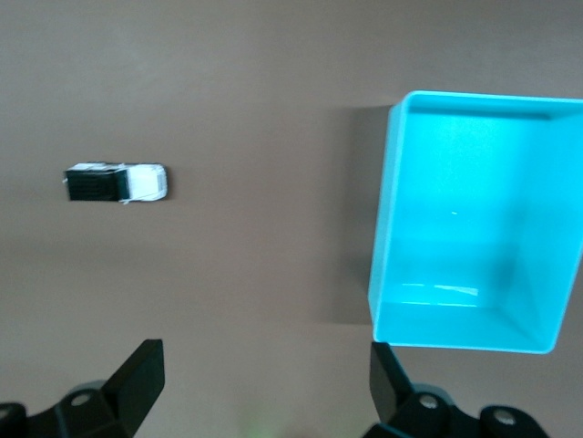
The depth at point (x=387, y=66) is 47 centimetres.
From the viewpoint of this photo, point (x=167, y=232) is 54 centimetres away.
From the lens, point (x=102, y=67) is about 48 centimetres away.
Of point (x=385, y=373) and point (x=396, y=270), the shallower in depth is point (x=385, y=373).
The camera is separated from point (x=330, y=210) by 53 centimetres.
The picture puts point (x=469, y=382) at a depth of 60 centimetres.
